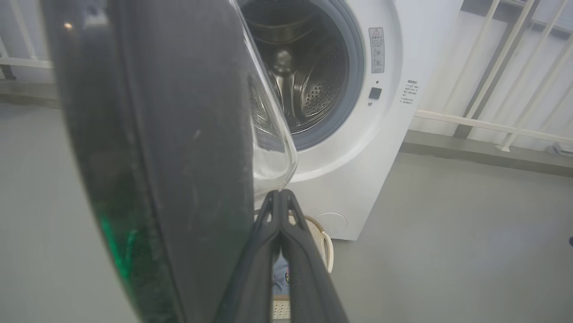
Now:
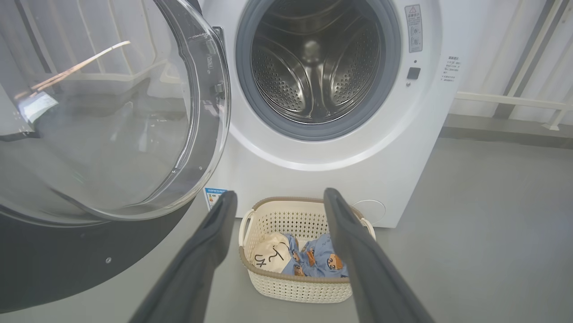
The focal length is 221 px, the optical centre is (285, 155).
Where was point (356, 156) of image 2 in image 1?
[319, 170]
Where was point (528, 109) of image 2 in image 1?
[484, 131]
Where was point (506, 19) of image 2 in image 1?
[468, 47]
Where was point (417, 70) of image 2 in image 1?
[378, 90]
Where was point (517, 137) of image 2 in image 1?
[474, 156]
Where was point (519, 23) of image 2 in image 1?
[480, 51]
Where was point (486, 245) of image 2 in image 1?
[439, 259]
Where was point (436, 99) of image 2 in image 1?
[395, 120]
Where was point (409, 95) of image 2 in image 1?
[371, 114]
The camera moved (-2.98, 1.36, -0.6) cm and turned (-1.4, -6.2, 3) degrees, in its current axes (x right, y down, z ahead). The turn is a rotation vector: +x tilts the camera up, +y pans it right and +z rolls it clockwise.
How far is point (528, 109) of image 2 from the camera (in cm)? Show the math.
Same point in image 1: (484, 131)
Lens distortion: too large to triangulate
Estimated depth ≈ 129.8 cm
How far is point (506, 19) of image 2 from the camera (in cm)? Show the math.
Same point in image 1: (468, 47)
Lens distortion: too large to triangulate
Estimated depth ≈ 101.7 cm
